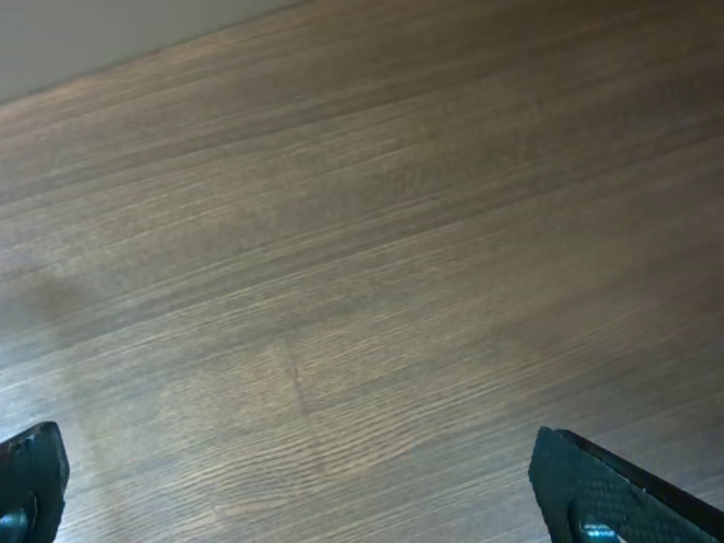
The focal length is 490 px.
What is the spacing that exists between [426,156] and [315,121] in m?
0.095

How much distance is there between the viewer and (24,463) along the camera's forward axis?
0.246 ft

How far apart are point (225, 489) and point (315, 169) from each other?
0.243 m

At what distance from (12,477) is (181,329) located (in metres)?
0.279

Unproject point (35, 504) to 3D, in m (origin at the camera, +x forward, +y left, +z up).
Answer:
(0.078, 0.056, -0.040)

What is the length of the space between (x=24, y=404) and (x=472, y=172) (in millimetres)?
373

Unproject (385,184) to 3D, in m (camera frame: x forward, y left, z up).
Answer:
(0.391, -0.017, 0.069)

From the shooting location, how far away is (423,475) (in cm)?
32.2

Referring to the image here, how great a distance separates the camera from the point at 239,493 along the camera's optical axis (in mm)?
309

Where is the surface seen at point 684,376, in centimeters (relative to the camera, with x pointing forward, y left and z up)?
(35.8, -21.9, -7.2)

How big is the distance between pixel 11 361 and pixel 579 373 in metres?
0.400

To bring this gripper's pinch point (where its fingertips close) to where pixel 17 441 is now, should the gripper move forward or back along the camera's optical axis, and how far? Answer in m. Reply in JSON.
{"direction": "back", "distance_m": 0.019}

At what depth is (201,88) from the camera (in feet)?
1.345

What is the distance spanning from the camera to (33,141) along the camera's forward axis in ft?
1.253

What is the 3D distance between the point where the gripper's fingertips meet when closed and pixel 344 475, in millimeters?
244

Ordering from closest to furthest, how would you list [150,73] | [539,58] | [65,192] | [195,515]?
1. [195,515]
2. [65,192]
3. [150,73]
4. [539,58]

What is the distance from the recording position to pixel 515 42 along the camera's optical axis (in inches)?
17.65

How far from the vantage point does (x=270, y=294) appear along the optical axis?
0.354 meters

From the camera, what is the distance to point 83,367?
0.326 metres

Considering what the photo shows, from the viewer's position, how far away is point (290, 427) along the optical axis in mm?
325

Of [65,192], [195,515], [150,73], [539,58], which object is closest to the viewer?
[195,515]

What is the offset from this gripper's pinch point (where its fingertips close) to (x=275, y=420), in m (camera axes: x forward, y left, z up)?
(0.231, 0.049, -0.066)

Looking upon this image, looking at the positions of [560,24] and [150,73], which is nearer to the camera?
[150,73]

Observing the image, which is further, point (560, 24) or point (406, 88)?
point (560, 24)

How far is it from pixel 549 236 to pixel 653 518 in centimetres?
33.9

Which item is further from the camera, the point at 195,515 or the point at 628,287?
the point at 628,287

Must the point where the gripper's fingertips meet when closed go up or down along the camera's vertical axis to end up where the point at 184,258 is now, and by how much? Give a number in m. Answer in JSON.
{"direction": "up", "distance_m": 0.044}
